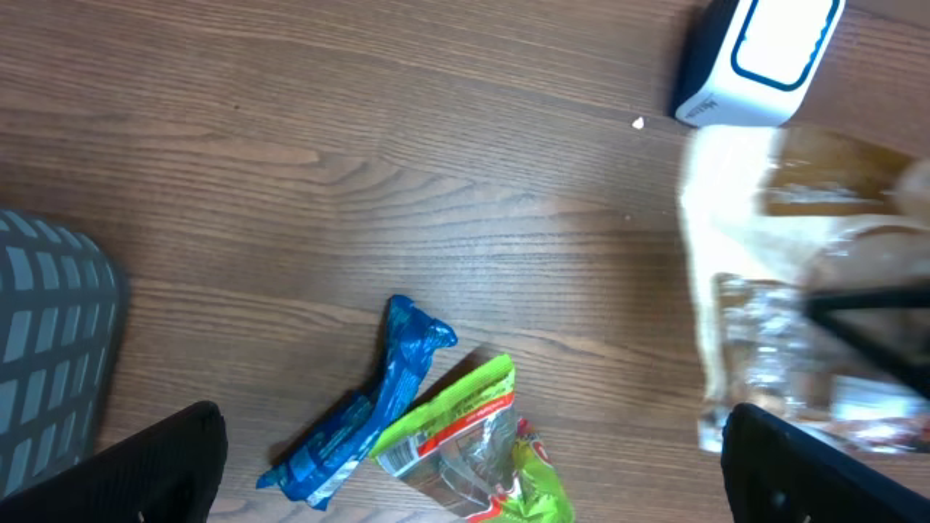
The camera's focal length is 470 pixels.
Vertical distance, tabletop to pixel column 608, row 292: 0.000 m
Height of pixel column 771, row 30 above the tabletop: 0.075 m
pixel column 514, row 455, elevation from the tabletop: 0.054 m
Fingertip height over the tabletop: 0.304 m
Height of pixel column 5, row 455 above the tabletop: 0.134 m
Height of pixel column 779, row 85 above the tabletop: 0.065 m
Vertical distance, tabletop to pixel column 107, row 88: 0.000 m
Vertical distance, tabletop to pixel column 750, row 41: 0.071 m
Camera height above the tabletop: 0.399 m
